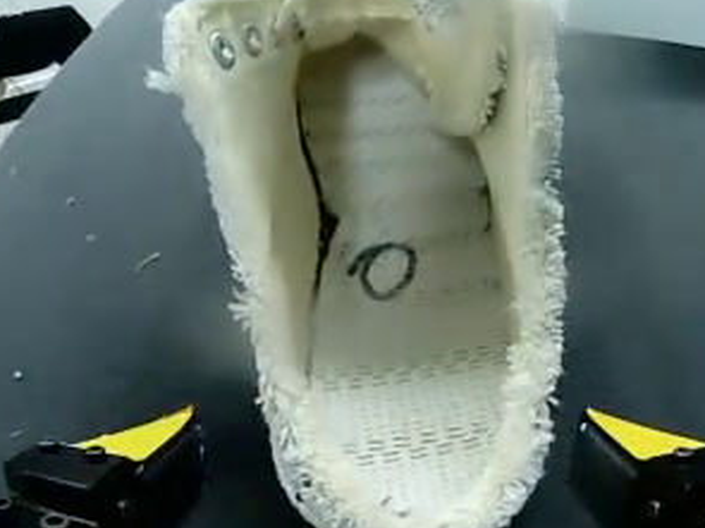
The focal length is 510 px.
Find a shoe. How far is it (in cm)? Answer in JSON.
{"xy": [393, 228], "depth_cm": 18.4}
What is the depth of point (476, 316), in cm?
15.9
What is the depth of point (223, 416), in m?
0.148
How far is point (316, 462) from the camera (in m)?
0.096
